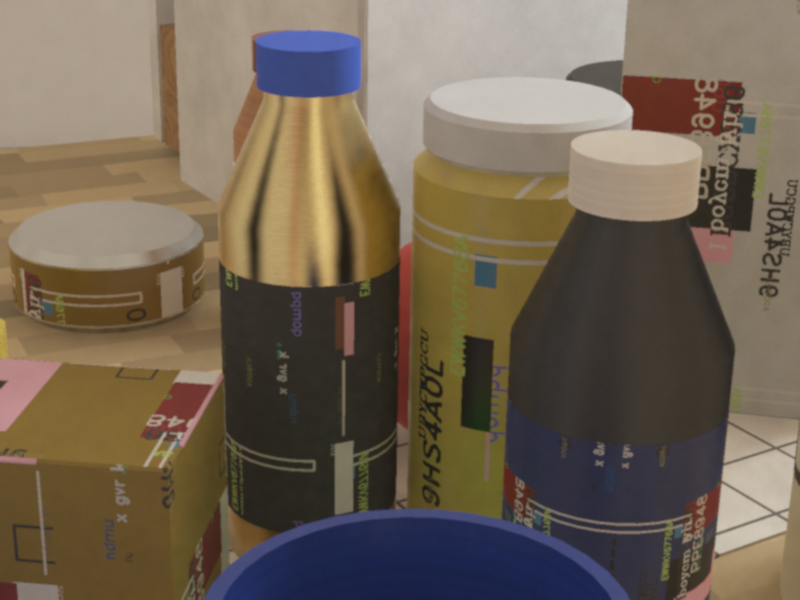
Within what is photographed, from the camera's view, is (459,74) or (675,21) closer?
(675,21)

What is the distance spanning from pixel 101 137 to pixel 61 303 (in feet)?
10.735

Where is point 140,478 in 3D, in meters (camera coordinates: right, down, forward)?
(-0.064, 0.044, 0.369)

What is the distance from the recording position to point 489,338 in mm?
429

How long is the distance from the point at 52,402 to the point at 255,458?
0.074 metres

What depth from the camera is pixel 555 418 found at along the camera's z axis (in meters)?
0.350

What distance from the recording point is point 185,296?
655 millimetres

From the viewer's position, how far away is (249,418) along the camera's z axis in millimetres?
449

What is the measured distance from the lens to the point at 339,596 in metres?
0.272

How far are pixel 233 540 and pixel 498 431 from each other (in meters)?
0.096

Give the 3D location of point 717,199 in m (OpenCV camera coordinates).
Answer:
(0.115, -0.037, 0.547)

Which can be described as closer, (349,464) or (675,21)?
(349,464)

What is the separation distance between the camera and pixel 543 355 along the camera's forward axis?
0.349 meters

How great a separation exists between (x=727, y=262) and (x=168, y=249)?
9.34 inches

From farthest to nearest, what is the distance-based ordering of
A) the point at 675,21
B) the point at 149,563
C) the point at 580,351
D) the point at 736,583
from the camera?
the point at 675,21 > the point at 736,583 > the point at 149,563 > the point at 580,351

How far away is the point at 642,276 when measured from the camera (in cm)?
34.1

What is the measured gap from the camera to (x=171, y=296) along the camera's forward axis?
648 millimetres

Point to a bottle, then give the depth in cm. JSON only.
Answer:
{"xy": [624, 374], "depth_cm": 34.0}
